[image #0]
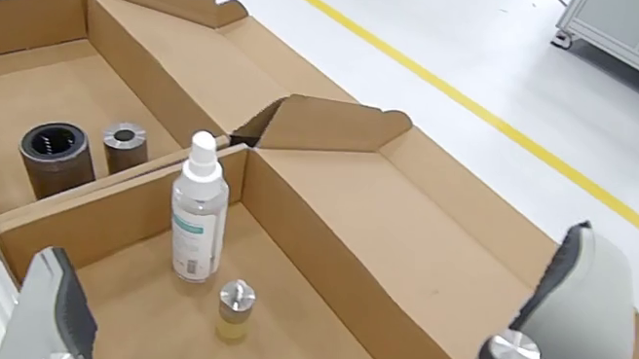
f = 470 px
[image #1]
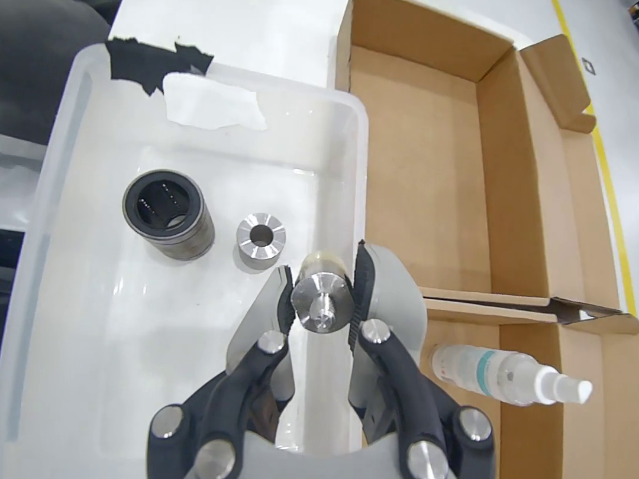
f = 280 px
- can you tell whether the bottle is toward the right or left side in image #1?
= right
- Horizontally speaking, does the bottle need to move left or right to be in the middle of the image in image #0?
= right
